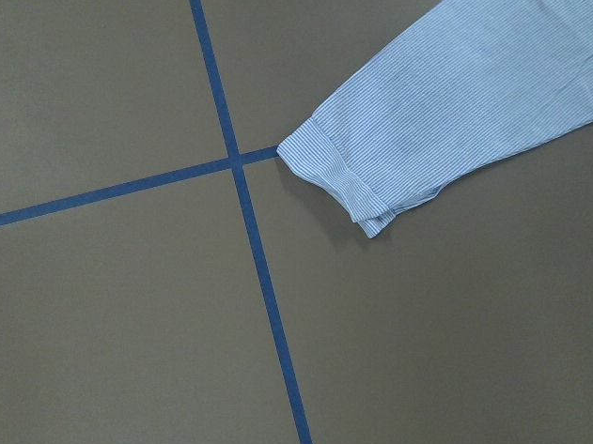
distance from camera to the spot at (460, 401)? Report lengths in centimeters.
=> about 37.3 centimeters
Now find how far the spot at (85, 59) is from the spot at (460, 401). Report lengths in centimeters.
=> about 44.6 centimeters
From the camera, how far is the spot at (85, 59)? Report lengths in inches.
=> about 15.5 inches
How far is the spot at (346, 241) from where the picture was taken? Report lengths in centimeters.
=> about 38.4 centimeters
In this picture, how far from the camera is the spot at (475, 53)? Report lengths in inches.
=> about 15.8 inches
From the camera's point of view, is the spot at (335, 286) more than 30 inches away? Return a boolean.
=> false
